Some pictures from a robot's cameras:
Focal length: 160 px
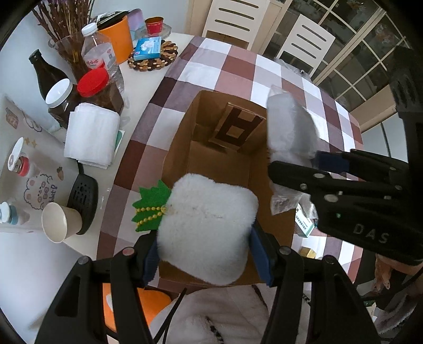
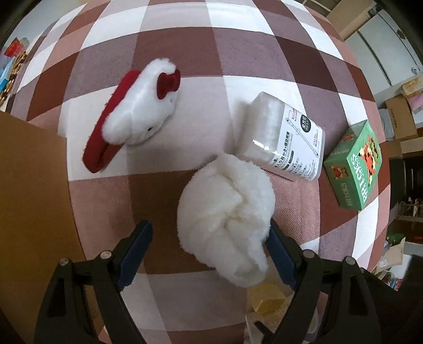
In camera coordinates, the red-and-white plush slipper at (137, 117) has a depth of 90 mm.
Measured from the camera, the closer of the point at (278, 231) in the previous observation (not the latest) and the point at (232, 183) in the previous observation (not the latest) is the point at (278, 231) in the previous observation (not the latest).
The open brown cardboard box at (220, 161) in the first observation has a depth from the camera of 307 mm.
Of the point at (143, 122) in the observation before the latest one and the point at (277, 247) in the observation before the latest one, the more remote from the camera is the point at (143, 122) in the observation before the latest one.
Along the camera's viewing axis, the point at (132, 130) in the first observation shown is 297 mm out.
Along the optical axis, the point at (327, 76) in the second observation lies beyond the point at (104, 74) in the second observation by 42 mm.
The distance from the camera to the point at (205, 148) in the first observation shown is 307 mm.
